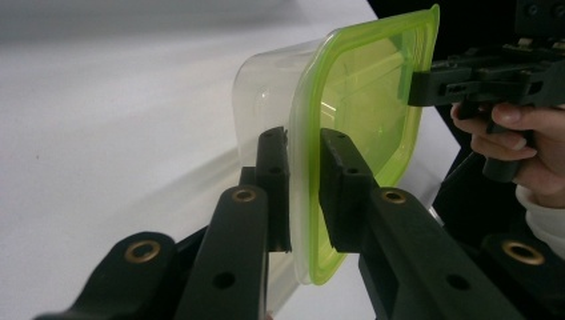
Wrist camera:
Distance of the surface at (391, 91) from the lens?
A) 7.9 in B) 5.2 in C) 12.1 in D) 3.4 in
A
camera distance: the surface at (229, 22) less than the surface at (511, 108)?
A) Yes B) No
B
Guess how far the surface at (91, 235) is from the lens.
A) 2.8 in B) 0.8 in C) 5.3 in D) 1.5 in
C
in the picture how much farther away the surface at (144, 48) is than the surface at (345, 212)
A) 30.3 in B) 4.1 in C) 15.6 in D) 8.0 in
B
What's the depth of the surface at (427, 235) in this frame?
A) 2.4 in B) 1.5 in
A
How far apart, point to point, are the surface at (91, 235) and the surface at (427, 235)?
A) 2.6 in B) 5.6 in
B
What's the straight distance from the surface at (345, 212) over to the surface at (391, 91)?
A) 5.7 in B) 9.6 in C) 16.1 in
A
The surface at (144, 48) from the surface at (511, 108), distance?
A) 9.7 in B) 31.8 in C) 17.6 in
A
